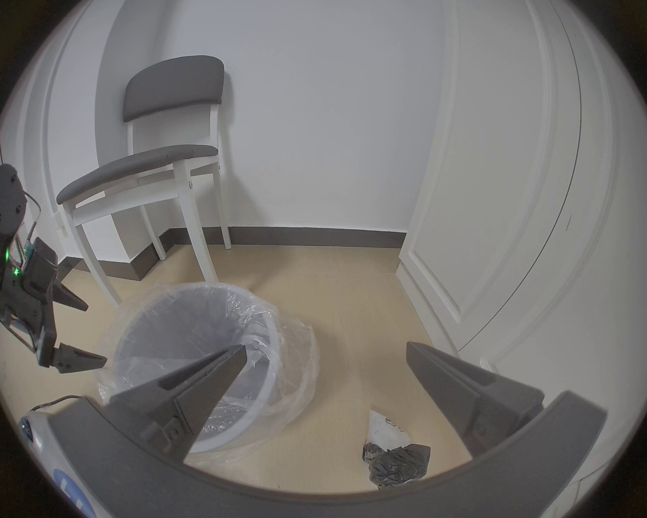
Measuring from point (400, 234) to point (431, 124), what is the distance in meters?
0.521

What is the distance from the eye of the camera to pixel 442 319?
38.9cm

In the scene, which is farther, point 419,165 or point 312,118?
point 419,165

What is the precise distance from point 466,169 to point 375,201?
43.7cm

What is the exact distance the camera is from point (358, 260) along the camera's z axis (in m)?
0.759

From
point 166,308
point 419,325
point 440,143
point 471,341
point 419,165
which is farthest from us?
point 419,165

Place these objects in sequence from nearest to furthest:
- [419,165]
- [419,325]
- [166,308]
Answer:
[166,308] → [419,325] → [419,165]

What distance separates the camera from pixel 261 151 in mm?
567

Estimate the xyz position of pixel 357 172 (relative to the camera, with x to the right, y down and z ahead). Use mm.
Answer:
(134, -350, 645)

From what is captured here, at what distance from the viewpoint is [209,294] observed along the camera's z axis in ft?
0.758

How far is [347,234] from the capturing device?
2.635ft

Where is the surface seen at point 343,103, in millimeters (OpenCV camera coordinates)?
(71, -556, 490)

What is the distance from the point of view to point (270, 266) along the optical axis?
0.675m

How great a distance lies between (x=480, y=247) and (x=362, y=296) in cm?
38.6

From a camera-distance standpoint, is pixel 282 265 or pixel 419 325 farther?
pixel 282 265

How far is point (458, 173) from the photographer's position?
0.328m

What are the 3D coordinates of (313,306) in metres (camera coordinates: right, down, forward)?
(-0.032, 0.145, 0.532)

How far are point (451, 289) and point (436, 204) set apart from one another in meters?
0.236

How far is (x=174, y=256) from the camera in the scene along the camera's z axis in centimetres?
65.8

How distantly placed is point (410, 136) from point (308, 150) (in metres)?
0.417

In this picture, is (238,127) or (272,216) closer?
(238,127)

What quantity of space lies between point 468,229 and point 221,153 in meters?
0.830

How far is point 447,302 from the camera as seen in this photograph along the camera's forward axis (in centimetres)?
38.4
